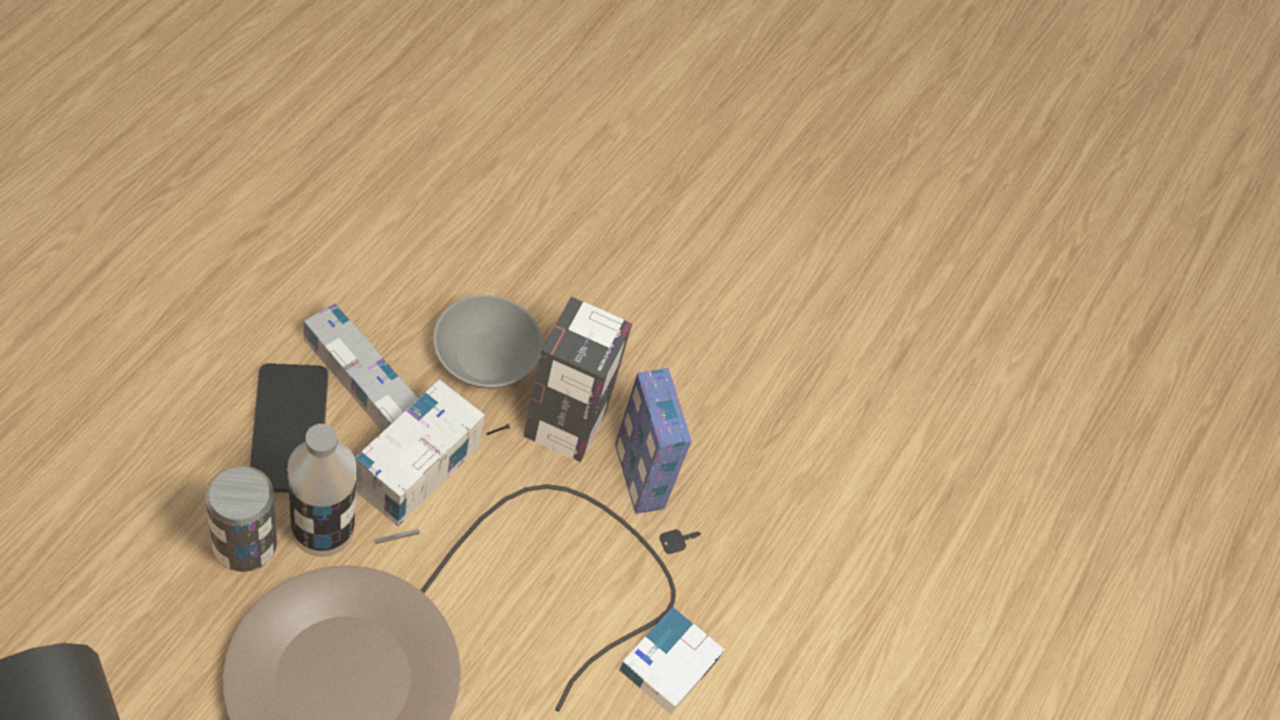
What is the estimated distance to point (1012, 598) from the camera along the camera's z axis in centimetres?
178.6

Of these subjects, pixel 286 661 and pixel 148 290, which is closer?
pixel 286 661

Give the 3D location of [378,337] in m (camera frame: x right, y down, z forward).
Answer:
(-0.303, -0.026, 1.829)

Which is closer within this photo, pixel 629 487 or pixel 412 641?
pixel 412 641

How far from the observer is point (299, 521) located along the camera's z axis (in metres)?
1.620

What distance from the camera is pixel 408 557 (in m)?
1.693

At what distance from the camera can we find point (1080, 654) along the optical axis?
1.763m

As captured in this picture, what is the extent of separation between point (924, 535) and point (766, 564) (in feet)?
0.638

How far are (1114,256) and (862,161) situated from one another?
35.3 centimetres

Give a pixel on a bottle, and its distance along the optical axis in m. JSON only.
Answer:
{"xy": [322, 493], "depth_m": 1.556}

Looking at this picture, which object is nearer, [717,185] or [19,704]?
[19,704]

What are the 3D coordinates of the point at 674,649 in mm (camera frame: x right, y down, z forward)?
(36, 304, 1658)

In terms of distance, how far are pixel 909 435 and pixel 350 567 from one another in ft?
2.214

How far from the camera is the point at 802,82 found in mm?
2148

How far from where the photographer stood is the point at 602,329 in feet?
5.442

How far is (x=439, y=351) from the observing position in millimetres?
1796

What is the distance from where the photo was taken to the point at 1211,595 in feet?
6.006

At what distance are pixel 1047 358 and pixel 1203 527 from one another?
10.80 inches
